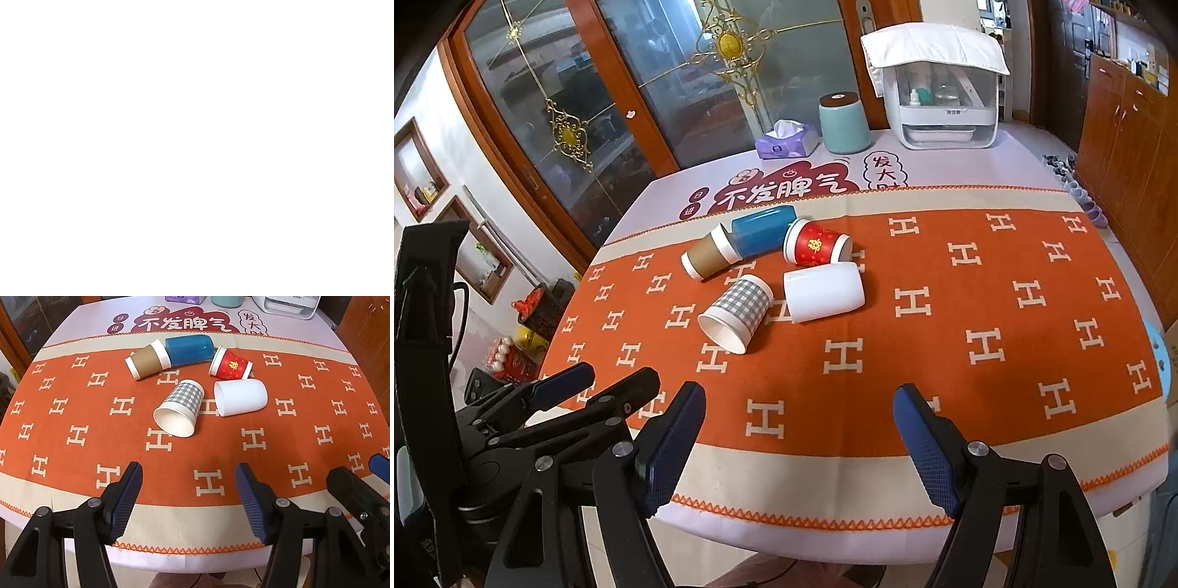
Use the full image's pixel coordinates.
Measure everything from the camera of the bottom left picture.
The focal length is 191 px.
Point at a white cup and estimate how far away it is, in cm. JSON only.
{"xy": [241, 398], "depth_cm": 34.2}
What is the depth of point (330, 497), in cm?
28.0
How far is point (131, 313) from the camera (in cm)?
61.2
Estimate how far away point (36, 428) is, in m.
0.359
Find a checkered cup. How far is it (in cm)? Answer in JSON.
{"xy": [181, 410], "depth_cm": 30.5}
